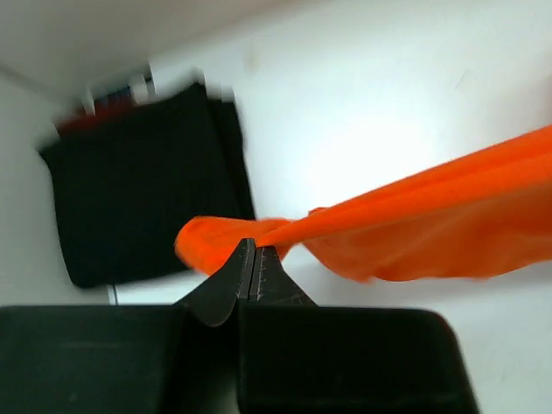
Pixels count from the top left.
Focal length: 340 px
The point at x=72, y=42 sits 49.1 centimeters from the camera.
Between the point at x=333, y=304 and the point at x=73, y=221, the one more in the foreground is the point at x=333, y=304.
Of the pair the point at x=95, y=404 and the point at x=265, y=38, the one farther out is the point at x=265, y=38.
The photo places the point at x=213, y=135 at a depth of 44.3 centimeters.
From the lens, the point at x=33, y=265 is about 45.2 centimeters away.
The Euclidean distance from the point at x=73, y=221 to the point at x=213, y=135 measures 25.2 centimeters.
